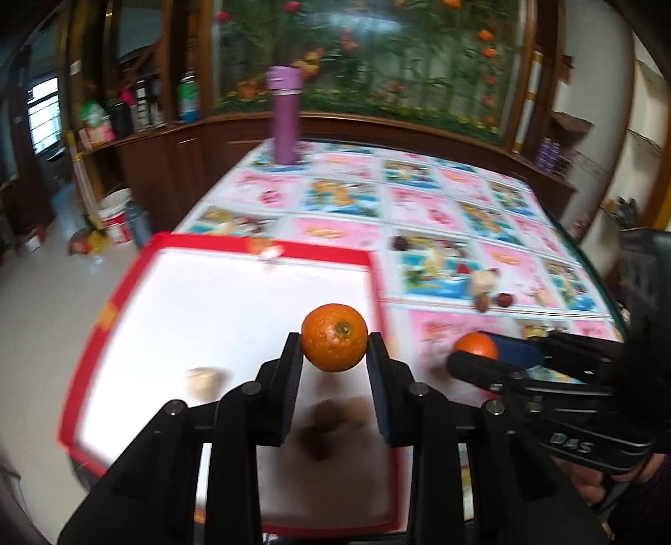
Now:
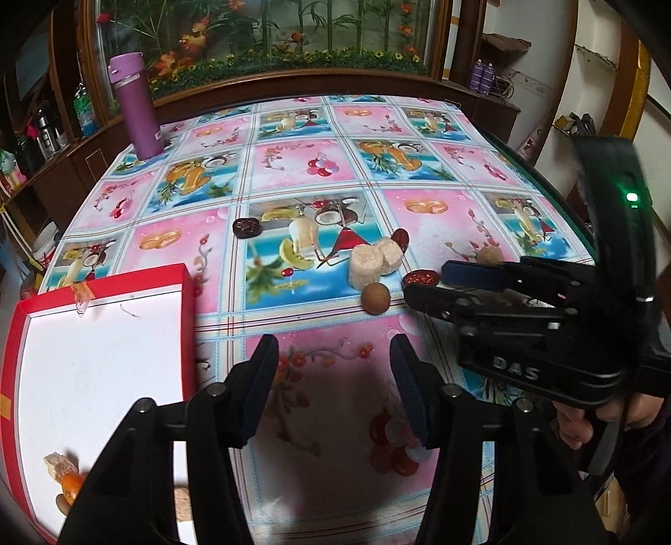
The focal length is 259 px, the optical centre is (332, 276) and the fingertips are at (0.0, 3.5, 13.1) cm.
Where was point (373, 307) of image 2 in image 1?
[482, 306]
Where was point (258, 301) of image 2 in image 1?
[410, 290]
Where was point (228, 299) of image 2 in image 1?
[391, 285]
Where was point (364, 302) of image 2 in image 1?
[476, 303]
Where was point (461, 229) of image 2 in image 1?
[526, 278]
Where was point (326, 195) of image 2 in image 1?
[446, 237]
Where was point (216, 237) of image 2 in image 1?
[375, 244]
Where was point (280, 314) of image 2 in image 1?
[427, 300]
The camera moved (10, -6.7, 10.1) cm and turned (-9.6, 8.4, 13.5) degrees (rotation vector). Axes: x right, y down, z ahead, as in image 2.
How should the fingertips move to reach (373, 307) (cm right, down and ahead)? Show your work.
In image 1: (482, 306)
Lens distortion: large, but it mostly cancels out here
Without the rotation = (482, 306) rotated by (9.6, -8.4, -13.5) degrees = (434, 233)
Parallax in y = 233 − 307 = -74 px
Pixels from centre = 233 − 276 = -43 px
Depth = (focal length × move down − pixels from centre × move ahead) ÷ parallax = (259 × (-6.7) − (-43) × 10.1) ÷ (-74) = (-1735.3 − (-434.3)) ÷ (-74) = -1301 ÷ (-74) = 17.6 cm
Right of the camera = (x − centre x) × depth ÷ focal length = (373 − 332) × 17.6 ÷ 259 = 2.8 cm
Down from the camera = (y − centre y) × depth ÷ focal length = (307 − 276) × 17.6 ÷ 259 = 2.1 cm
From the fingertips = (right, down, depth) − fingertips = (2.8, 2.1, 17.6) − (0.0, 3.5, 13.1) = (2.8, -1.4, 4.5) cm
Is that point where the fingertips would close? no
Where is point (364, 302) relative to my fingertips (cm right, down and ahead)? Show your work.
In image 1: (476, 303)
Lens distortion: large, but it mostly cancels out here
Without the rotation = (476, 303) rotated by (9.6, -8.4, -13.5) degrees = (428, 231)
Parallax in y = 231 − 302 = -71 px
Pixels from centre = 231 − 276 = -45 px
Depth = (focal length × move down − pixels from centre × move ahead) ÷ parallax = (259 × (-6.7) − (-45) × 10.1) ÷ (-71) = (-1735.3 − (-454.5)) ÷ (-71) = -1280.8 ÷ (-71) = 18.0 cm
Right of the camera = (x − centre x) × depth ÷ focal length = (364 − 332) × 18.0 ÷ 259 = 2.2 cm
Down from the camera = (y − centre y) × depth ÷ focal length = (302 − 276) × 18.0 ÷ 259 = 1.8 cm
From the fingertips = (right, down, depth) − fingertips = (2.2, 1.8, 18.0) − (0.0, 3.5, 13.1) = (2.2, -1.7, 4.9) cm
Is that point where the fingertips would close? no
